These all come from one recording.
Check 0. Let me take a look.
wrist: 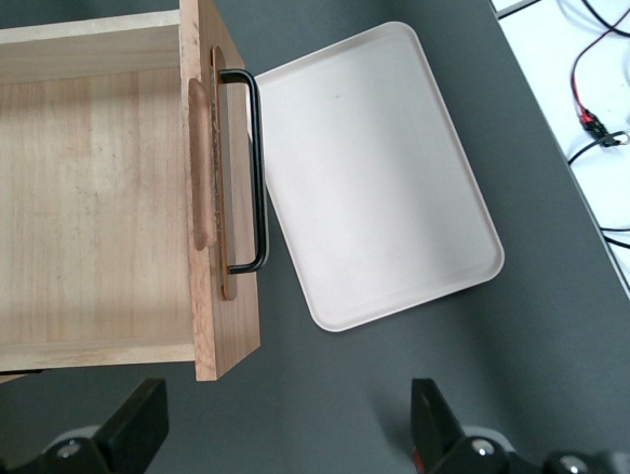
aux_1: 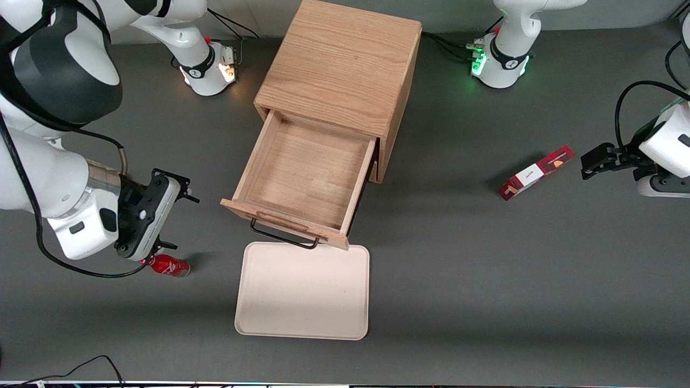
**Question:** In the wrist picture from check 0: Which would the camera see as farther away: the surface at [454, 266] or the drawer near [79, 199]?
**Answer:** surface at [454, 266]

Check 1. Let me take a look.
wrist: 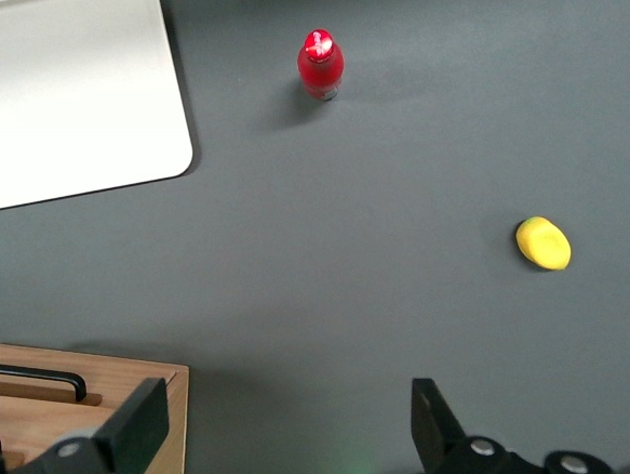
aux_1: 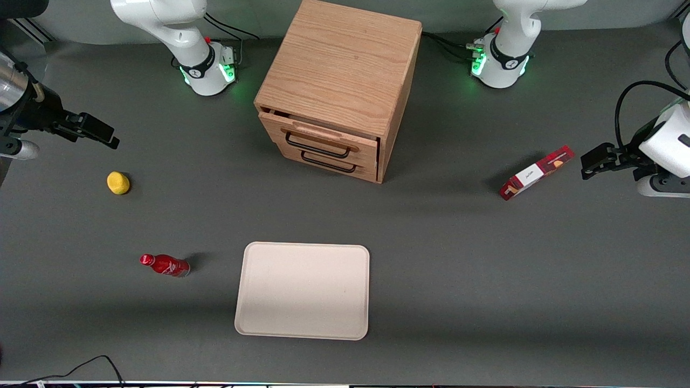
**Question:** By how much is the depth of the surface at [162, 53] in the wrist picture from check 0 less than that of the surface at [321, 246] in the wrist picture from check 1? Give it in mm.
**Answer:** 227

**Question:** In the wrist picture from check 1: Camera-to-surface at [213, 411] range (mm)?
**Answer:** 661

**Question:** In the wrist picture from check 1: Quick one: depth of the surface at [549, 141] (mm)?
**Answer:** 576

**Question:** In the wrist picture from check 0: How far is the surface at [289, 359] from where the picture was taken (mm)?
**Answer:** 574

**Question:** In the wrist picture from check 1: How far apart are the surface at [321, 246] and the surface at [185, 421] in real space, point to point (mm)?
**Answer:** 358

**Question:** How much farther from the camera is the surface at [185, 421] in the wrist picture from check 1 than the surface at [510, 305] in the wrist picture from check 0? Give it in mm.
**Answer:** 108

